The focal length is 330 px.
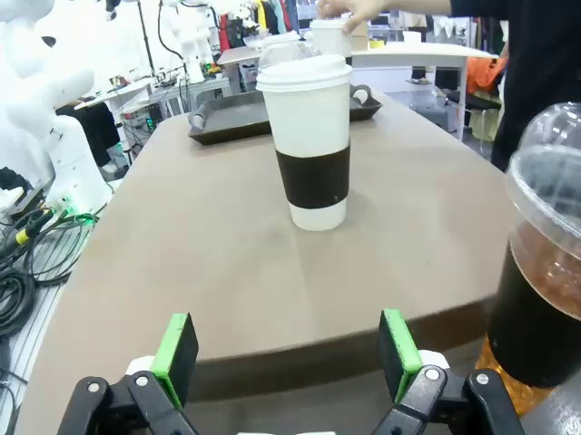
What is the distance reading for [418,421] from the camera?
72 mm

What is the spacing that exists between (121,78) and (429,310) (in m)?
2.48

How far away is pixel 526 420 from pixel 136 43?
2.85 m

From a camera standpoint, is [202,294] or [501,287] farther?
[202,294]

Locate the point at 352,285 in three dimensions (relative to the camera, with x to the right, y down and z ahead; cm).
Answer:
(5.3, 5.1, 27.9)

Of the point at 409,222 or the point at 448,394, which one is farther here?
the point at 409,222

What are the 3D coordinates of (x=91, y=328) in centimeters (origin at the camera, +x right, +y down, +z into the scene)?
(-19.1, 9.8, 26.3)

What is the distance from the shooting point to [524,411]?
0.485ft

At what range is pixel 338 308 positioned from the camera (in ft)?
0.85

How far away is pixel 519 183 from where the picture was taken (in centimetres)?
10.1

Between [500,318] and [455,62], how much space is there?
2.29 meters

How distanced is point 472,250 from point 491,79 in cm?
275.8

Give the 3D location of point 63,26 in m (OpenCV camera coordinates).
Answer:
(-2.004, -1.753, 1.985)

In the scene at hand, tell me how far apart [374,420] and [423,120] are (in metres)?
0.57

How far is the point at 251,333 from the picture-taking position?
24.8 centimetres

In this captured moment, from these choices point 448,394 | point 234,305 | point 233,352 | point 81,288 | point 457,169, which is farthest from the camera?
point 457,169

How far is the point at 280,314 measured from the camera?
0.860ft

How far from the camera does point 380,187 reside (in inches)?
15.97

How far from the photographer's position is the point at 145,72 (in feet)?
7.39

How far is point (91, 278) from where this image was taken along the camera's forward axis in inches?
12.76

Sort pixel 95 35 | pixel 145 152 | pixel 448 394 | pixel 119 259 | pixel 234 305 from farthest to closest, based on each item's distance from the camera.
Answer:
pixel 95 35 → pixel 145 152 → pixel 119 259 → pixel 234 305 → pixel 448 394

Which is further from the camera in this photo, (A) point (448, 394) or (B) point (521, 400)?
(B) point (521, 400)

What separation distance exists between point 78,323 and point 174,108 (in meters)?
2.34
